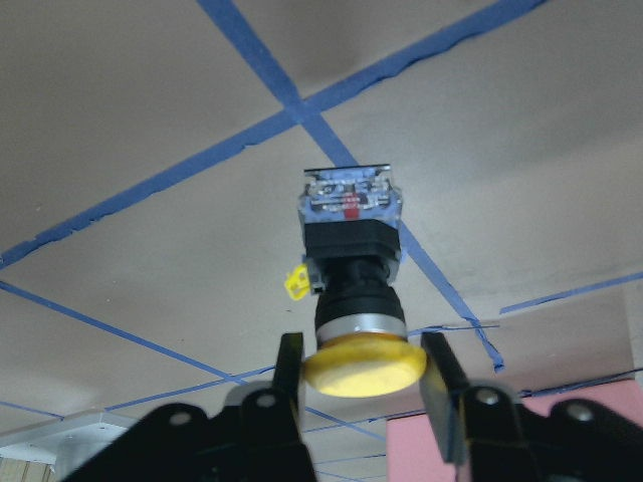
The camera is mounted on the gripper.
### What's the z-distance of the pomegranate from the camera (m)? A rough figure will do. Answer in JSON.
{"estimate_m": null}

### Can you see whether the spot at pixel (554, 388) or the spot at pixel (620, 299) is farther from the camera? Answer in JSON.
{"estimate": "spot at pixel (554, 388)"}

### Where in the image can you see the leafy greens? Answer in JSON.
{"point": null}

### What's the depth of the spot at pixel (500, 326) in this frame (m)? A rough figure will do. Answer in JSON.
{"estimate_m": 0.39}

